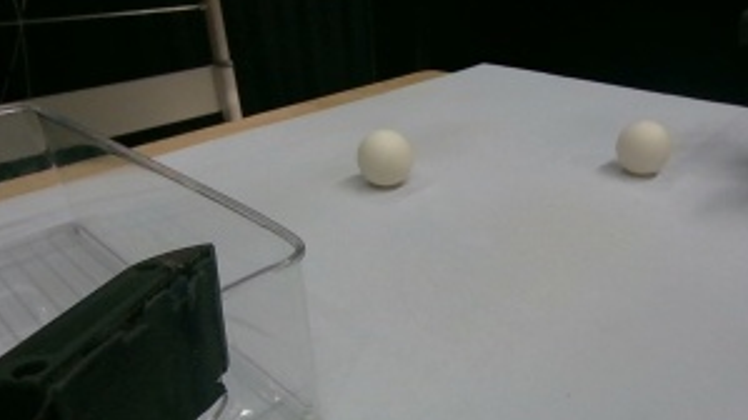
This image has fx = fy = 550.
<question>How much is the width of the white ping-pong ball near x=644, y=141? (Unit: inches) Digits only.</question>
<answer>1.6</answer>
